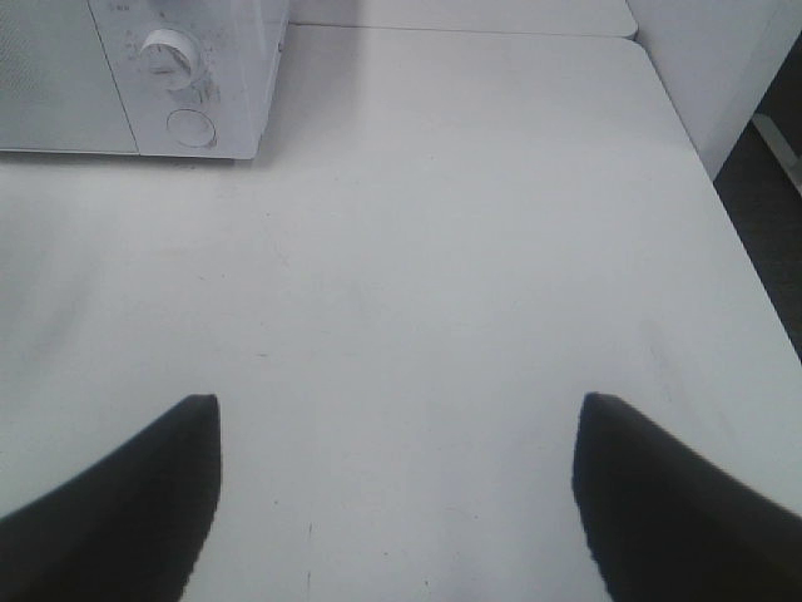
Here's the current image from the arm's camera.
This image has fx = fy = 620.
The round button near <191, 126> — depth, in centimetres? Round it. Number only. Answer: 49
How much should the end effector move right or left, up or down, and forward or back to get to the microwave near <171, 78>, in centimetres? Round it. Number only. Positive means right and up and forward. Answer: -15, 5, 36
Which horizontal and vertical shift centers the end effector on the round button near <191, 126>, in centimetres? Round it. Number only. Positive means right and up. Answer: -15, 1
